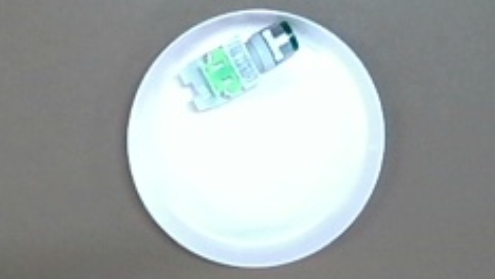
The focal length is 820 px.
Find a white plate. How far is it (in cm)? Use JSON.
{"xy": [254, 182], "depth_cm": 60.7}
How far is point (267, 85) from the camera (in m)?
0.596
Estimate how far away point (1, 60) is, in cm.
60.1
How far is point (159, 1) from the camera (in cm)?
59.2
